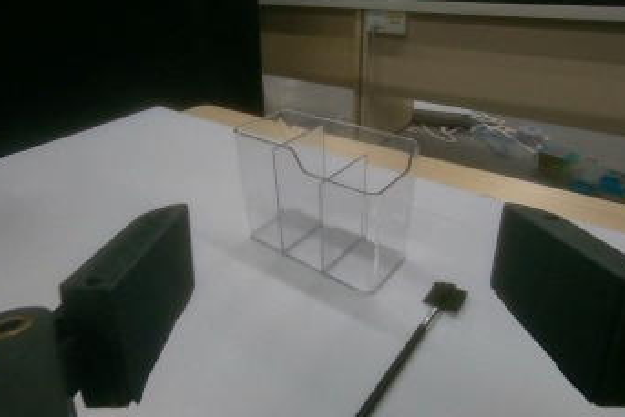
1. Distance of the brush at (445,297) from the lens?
approximately 28.4 cm
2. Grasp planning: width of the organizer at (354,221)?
approximately 13.4 cm
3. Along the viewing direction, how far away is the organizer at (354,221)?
approximately 25.9 cm
